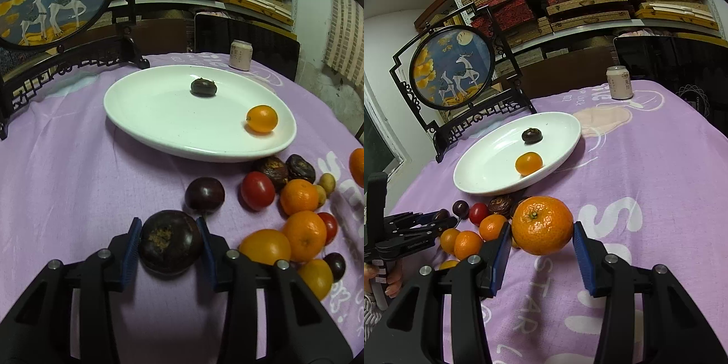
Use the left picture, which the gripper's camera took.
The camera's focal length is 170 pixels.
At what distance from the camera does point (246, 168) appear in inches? 7 inches or so.
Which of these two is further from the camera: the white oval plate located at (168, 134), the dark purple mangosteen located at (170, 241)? Looks like the white oval plate.
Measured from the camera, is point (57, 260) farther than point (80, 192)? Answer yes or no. No.
